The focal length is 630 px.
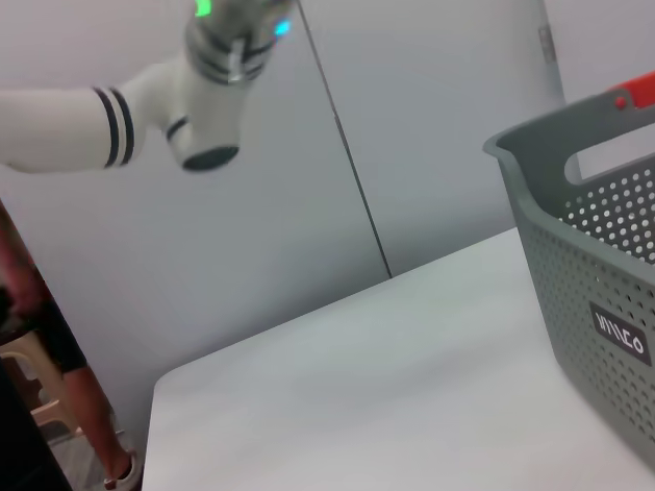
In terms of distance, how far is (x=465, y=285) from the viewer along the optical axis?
28.52 inches

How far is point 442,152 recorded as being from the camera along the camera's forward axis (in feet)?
2.742

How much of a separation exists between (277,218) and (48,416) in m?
1.762

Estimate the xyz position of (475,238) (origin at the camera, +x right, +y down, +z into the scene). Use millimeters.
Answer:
(205, -10, 874)

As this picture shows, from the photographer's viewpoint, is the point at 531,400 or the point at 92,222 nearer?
the point at 531,400

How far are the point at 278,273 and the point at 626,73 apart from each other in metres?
0.471

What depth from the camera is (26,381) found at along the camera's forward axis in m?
2.252

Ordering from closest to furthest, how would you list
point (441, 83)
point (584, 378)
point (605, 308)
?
point (605, 308) < point (584, 378) < point (441, 83)

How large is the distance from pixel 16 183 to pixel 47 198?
0.119ft

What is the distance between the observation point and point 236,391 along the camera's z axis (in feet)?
2.229

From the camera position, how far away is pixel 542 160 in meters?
0.507

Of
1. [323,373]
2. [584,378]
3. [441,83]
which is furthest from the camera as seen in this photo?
[441,83]

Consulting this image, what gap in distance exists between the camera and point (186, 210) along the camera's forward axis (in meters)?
0.784

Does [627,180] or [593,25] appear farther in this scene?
[593,25]

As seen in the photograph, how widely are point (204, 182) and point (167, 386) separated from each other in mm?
248

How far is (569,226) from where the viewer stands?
376mm

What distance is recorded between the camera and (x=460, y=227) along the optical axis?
86.8 centimetres

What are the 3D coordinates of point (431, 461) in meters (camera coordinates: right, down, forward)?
(0.078, 0.161, 0.471)

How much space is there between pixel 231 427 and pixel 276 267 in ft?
0.859

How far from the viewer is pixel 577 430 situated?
450 millimetres

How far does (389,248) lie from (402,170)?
10.7 centimetres

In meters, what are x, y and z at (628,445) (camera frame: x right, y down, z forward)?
(0.198, 0.131, 0.415)

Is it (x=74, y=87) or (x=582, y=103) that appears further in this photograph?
(x=74, y=87)
